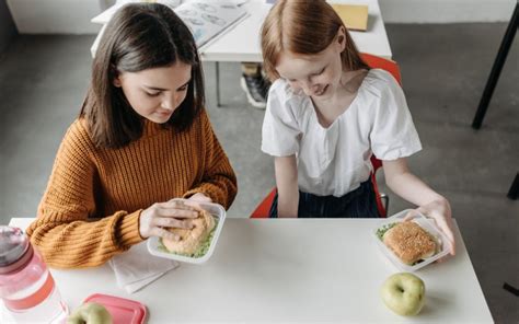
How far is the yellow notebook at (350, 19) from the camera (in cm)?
198.2
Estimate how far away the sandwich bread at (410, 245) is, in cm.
110.2
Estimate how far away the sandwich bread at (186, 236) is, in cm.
104.6
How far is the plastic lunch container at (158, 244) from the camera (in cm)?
106.1
